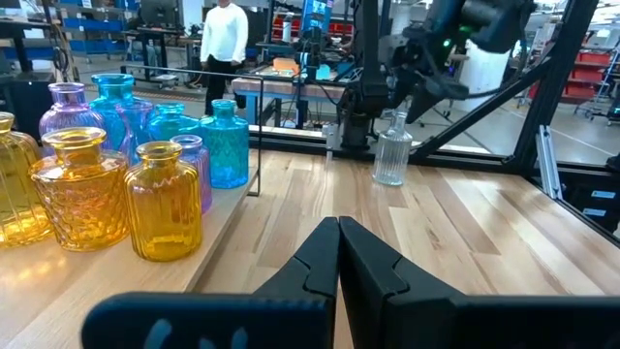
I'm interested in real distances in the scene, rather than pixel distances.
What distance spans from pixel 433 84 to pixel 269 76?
1.45 metres

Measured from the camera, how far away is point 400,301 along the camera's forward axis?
55 mm

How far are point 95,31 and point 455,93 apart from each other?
5704 mm

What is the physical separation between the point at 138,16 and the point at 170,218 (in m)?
5.41

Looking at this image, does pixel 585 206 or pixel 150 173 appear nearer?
pixel 150 173

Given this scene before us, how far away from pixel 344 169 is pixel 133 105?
1.309 ft

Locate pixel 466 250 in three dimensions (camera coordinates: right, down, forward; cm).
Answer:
(20.1, 9.6, 40.7)

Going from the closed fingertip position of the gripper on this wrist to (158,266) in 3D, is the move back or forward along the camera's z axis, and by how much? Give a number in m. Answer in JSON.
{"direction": "forward", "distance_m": 0.162}

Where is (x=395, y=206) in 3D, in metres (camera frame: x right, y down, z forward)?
(0.134, 0.048, 0.503)

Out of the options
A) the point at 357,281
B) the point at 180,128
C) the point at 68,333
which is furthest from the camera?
the point at 180,128

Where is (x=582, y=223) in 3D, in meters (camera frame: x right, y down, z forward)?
(0.437, 0.075, 0.501)

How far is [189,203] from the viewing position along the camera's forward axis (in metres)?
0.28

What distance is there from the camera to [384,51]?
48.6 cm

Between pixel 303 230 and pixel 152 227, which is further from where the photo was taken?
pixel 303 230

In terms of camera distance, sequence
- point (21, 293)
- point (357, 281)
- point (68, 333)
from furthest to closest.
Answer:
point (21, 293) → point (68, 333) → point (357, 281)

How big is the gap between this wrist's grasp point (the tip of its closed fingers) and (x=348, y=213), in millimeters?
366

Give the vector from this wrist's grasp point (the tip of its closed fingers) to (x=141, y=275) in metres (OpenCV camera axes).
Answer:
(-0.152, 0.063, 0.149)

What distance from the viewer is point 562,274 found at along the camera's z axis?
37.6 centimetres

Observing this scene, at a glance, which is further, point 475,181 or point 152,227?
point 475,181

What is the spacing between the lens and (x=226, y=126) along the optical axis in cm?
39.9

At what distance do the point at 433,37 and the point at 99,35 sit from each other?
5617 millimetres

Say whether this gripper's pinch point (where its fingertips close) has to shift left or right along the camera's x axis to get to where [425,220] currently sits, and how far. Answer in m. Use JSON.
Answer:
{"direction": "right", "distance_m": 0.161}

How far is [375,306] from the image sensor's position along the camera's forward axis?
0.214ft

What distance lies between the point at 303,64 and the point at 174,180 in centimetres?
162.3

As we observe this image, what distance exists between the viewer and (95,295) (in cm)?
23.7

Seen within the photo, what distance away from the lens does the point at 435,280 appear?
63mm

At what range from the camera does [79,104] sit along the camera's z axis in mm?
326
